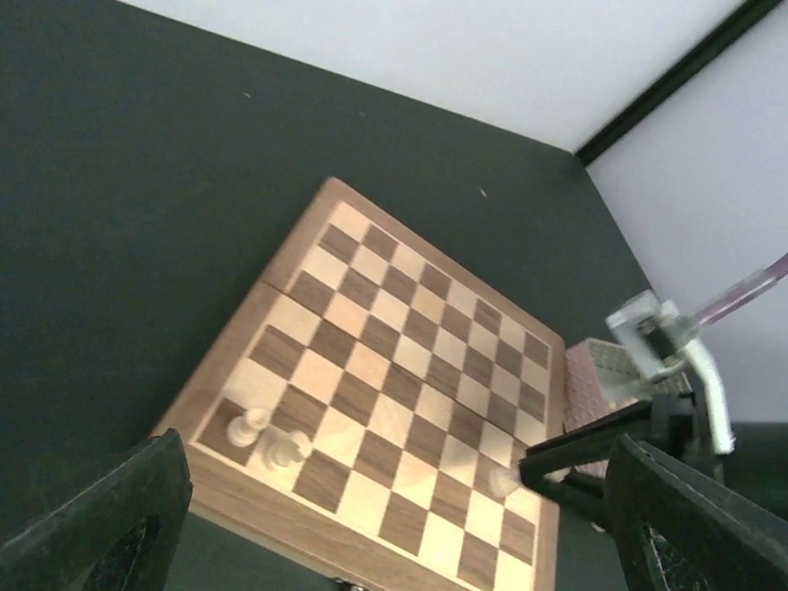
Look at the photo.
What forward distance along the tool axis separates the fingertips from the board at (x=420, y=382)?
A) 8cm
B) 14cm
C) 23cm
D) 39cm
-> C
Which way should I jog the tool to line it up with the board at (x=420, y=382), left or right?
A) right
B) left
-> A
